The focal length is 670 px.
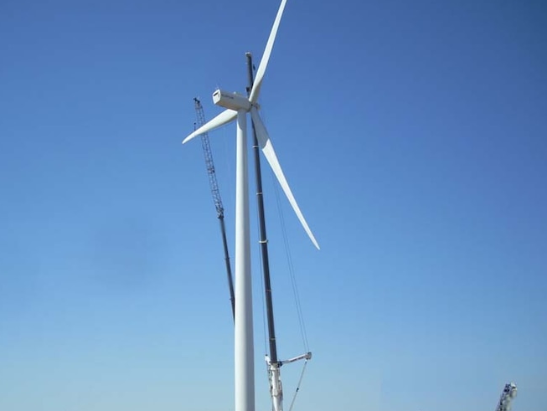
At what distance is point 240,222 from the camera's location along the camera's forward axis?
204 ft

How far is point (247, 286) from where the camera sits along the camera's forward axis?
60705 mm

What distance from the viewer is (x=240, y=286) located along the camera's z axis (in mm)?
60531

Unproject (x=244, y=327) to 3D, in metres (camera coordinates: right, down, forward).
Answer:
(-2.61, 10.86, 59.09)

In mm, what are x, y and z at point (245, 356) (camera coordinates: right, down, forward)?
(-2433, 13235, 58396)

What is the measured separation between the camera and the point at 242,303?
196ft

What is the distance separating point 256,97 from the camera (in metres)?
69.7

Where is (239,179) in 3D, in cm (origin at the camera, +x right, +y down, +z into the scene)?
(-323, -249, 6401)

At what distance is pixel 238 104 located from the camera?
6828cm

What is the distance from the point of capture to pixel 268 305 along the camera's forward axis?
71.3m

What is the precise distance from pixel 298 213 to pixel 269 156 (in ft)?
26.0

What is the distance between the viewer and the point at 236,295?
200 feet

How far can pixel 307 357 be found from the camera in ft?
245
